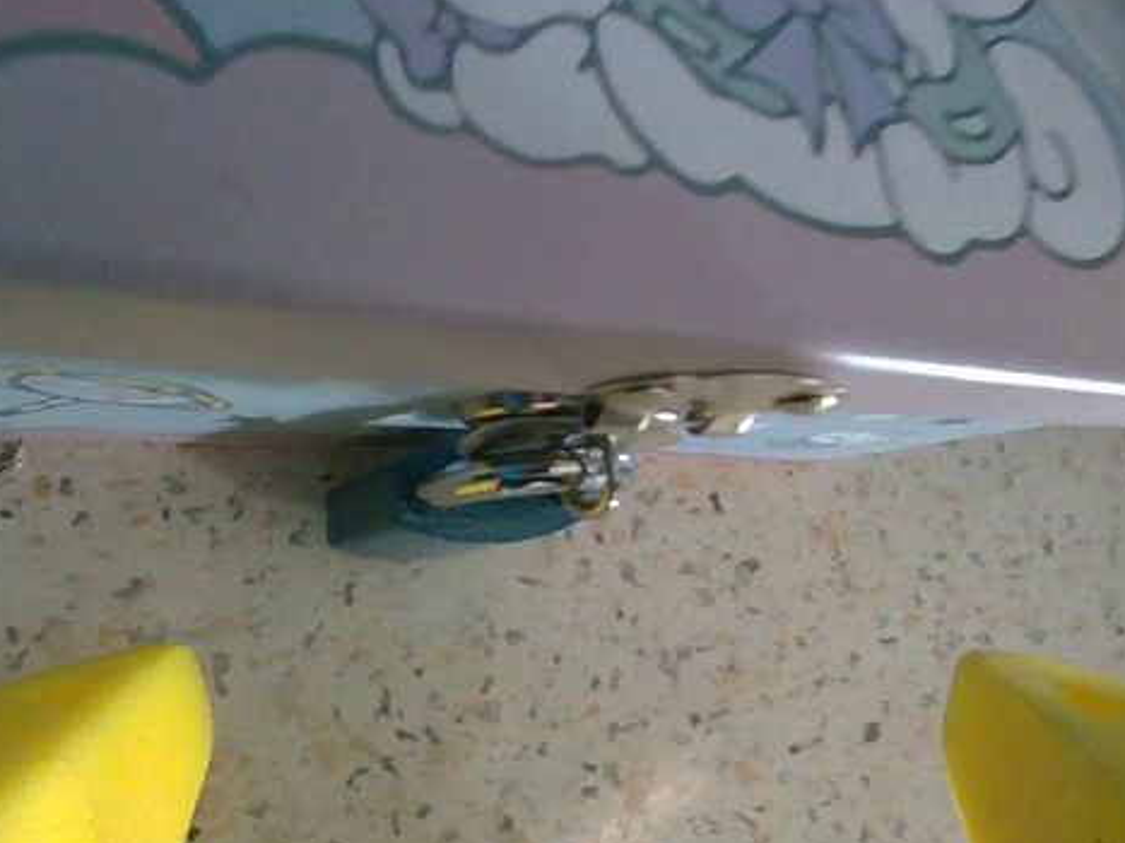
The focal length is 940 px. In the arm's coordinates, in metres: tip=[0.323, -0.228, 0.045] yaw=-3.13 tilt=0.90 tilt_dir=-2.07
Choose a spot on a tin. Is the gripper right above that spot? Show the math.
Tin: pixel (514, 237)
Where the gripper would land: (439, 682)
Offset right in the image: about -0.029 m (measured parallel to the ground, though from here the point appears right of the landing spot)
Offset up in the image: about 0.027 m
Image right, in the arm's axes = (cos(yaw), sin(yaw)) = (cos(-3.13), sin(-3.13)) = (-1.000, -0.012)
Image up, in the arm's axes = (-sin(yaw), cos(yaw)) = (0.012, -1.000)
Move = offset right * image right + offset up * image up = -0.029 * (-1.000, -0.012) + 0.027 * (0.012, -1.000) = (0.029, -0.027) m
Target = tip + move = (0.323, -0.228) + (0.029, -0.027) = (0.352, -0.255) m
Distance to move = sqrt(0.029^2 + (-0.027)^2) = 0.040 m
Lined up (within 0.02 m)? 0.040 >= 0.02, so no
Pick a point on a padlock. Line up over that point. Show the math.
Padlock: pixel (442, 499)
Where the gripper would land: (439, 682)
Offset right in the image: about -0.015 m
Offset up in the image: about 0.019 m
Image right, in the arm's axes = (cos(yaw), sin(yaw)) = (cos(-3.13), sin(-3.13)) = (-1.000, -0.012)
Image up, in the arm's axes = (-sin(yaw), cos(yaw)) = (0.012, -1.000)
Move = offset right * image right + offset up * image up = -0.015 * (-1.000, -0.012) + 0.019 * (0.012, -1.000) = (0.015, -0.019) m
Target = tip + move = (0.323, -0.228) + (0.015, -0.019) = (0.338, -0.247) m
Distance to move = sqrt(0.015^2 + (-0.019)^2) = 0.024 m
Lined up before the move (within 0.02 m)? 0.024 >= 0.02, so no
